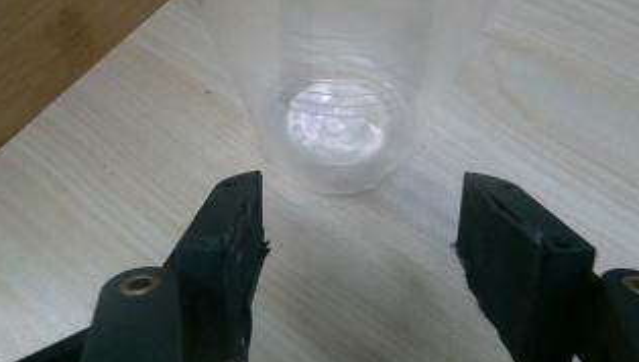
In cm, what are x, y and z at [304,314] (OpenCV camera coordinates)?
(-0.4, 3.5, 11.7)

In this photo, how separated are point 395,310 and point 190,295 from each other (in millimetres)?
64

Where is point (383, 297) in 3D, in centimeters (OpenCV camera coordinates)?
(1.7, 3.1, 11.9)

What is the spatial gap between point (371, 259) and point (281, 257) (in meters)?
0.025

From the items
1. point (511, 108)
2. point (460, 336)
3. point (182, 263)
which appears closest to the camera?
point (182, 263)

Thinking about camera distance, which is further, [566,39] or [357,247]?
[566,39]

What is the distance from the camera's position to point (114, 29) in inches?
5.96

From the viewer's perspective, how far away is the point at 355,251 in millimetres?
124

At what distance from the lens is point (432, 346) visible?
4.46 inches

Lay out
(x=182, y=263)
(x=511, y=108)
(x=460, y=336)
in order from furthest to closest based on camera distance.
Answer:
(x=511, y=108) > (x=460, y=336) > (x=182, y=263)

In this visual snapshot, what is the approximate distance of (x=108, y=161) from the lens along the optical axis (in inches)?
5.41

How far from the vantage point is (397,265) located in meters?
0.122

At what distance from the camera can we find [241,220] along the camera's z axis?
0.260 feet

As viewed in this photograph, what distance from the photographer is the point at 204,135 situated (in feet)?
0.462

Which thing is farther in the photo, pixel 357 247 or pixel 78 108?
pixel 78 108

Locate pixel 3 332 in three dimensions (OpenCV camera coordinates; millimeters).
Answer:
(-83, 40, 117)

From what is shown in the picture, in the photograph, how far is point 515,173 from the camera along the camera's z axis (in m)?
0.134

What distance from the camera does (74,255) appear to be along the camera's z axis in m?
0.125

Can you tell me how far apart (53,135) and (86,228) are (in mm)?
36

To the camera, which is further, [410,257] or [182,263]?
[410,257]

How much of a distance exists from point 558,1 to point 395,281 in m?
0.124
